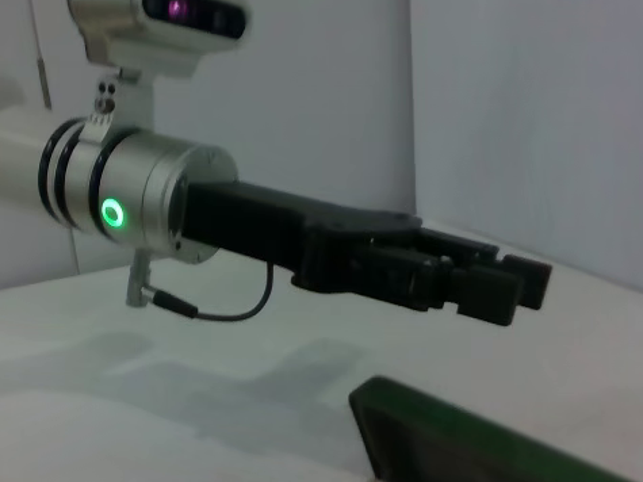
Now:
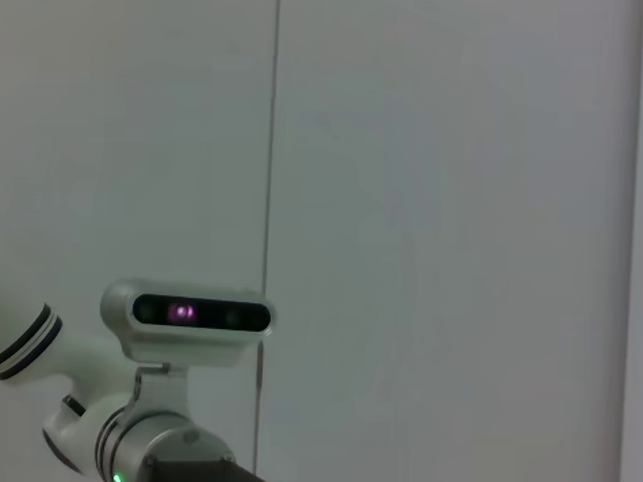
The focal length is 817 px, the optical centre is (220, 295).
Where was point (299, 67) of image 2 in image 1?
out of view
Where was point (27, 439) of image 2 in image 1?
out of view
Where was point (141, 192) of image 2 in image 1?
out of view
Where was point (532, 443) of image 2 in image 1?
[330, 118]
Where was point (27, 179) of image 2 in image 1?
out of view
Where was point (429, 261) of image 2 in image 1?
out of view
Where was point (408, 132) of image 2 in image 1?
out of view
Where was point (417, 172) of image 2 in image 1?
out of view
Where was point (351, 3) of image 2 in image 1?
out of view
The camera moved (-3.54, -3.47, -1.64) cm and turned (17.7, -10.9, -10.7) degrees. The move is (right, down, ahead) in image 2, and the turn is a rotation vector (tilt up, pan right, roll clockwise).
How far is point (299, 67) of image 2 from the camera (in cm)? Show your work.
Same point in image 1: out of view, so can't triangulate
Estimated depth ≈ 77.1 cm
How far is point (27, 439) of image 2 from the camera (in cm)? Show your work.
Same point in image 1: out of view, so can't triangulate
Estimated depth ≈ 75.7 cm
